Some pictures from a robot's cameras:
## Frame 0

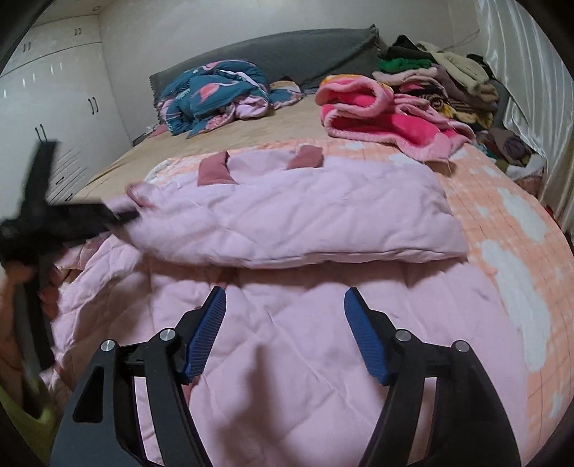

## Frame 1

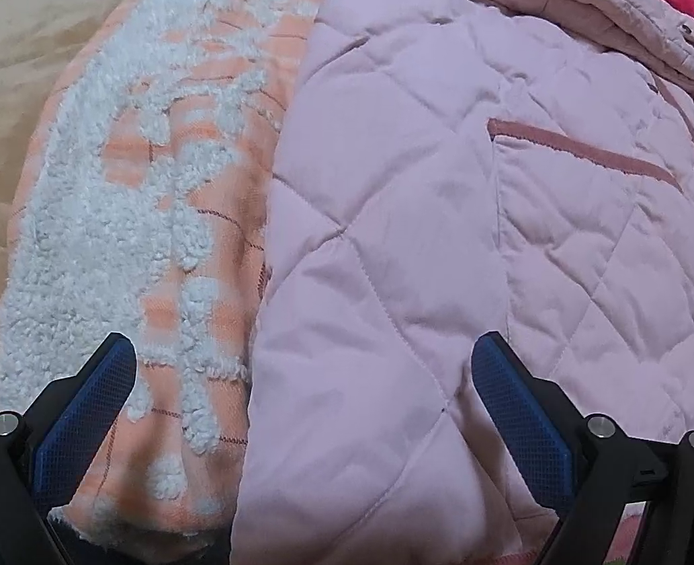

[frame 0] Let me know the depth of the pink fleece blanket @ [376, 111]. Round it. 47 centimetres.
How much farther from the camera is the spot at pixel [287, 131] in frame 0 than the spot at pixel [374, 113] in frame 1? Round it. 51 centimetres.
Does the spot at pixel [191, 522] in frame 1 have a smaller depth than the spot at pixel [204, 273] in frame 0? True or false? True.
